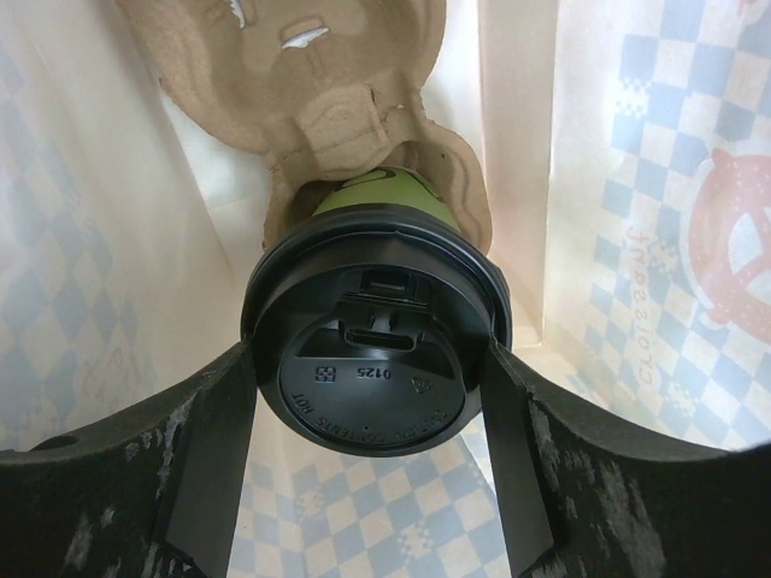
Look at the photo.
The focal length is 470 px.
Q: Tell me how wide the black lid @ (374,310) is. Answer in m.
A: 0.071 m.
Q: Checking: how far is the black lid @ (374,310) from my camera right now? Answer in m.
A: 0.127 m.
